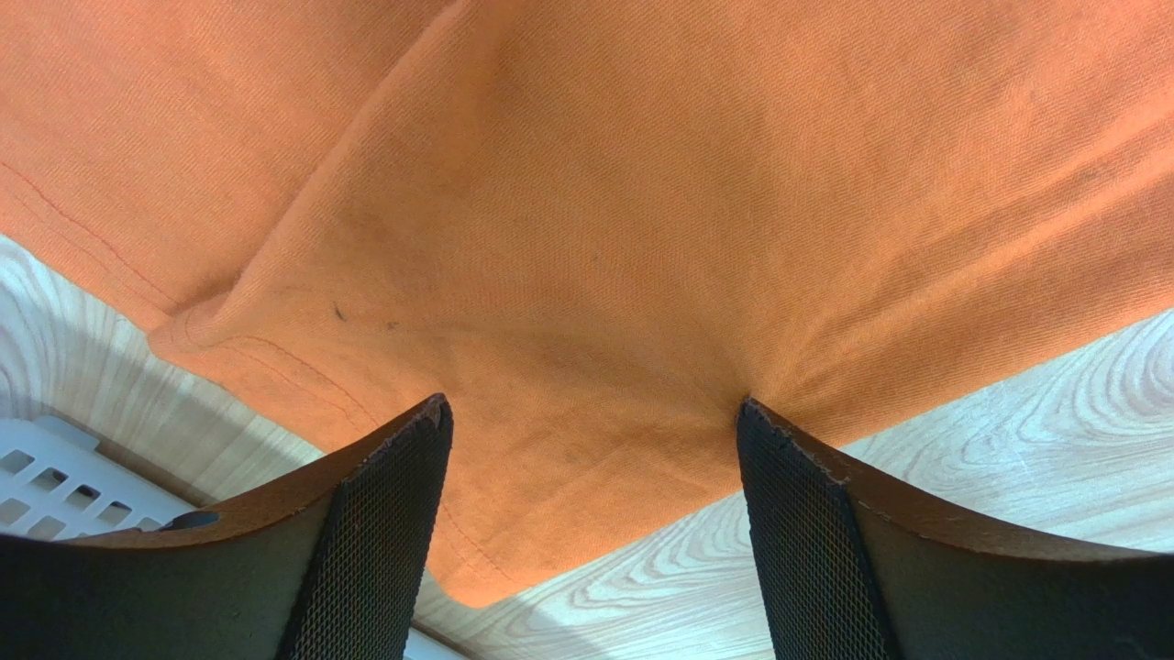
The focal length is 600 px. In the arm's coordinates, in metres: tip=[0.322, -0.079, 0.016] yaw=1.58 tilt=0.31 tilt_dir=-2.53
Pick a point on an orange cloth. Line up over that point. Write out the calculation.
Orange cloth: at (592, 247)
Spot straight below the gripper: (593, 408)
Offset right in the image ≈ 0.000 m
Offset up in the image ≈ 0.045 m
Image right, in the arm's axes = (cos(yaw), sin(yaw)) = (cos(1.58), sin(1.58)) = (-0.009, 1.000)
Image up, in the arm's axes = (-sin(yaw), cos(yaw)) = (-1.000, -0.009)
Move = offset right * image right + offset up * image up = 0.000 * (-0.009, 1.000) + 0.045 * (-1.000, -0.009) = (-0.045, 0.000) m
Goal = tip + move = (0.322, -0.079) + (-0.045, 0.000) = (0.277, -0.079) m
Length of the move = sqrt((-0.045)^2 + 0.000^2) = 0.045 m
Lined up to begin with (within 0.02 m)? 0.045 >= 0.02, so no
